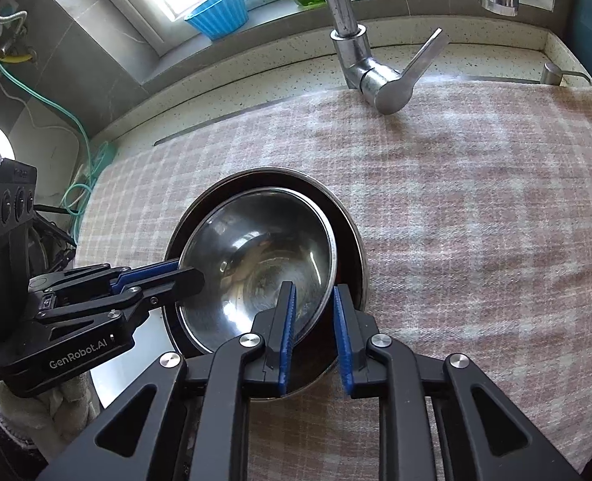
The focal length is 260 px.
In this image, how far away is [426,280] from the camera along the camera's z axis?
172mm

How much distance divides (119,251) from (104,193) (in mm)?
182

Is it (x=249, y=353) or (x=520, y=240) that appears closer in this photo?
(x=249, y=353)

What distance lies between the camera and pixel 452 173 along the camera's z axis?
18.4 centimetres

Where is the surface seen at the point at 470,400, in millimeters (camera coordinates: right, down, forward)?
(45, 43, 47)

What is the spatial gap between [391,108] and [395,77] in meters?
0.035

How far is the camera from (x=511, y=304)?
139 mm

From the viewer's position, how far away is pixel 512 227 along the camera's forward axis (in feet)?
0.499

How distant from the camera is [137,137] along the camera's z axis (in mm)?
493

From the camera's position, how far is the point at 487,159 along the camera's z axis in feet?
0.568

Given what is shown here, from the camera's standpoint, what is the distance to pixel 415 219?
18.7 cm

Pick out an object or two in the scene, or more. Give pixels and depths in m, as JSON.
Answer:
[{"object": "blue fluted cup", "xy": [220, 12], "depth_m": 0.276}, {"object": "chrome tap", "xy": [364, 63], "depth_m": 0.204}]

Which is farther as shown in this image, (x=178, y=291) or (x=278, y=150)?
(x=278, y=150)

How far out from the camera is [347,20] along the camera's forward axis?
169mm

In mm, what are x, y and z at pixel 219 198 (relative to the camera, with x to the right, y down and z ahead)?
(-54, -28, 174)

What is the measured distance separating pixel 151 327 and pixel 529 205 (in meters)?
0.385

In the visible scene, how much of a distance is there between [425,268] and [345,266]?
8.5 centimetres

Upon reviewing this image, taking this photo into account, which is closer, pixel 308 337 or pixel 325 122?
pixel 308 337
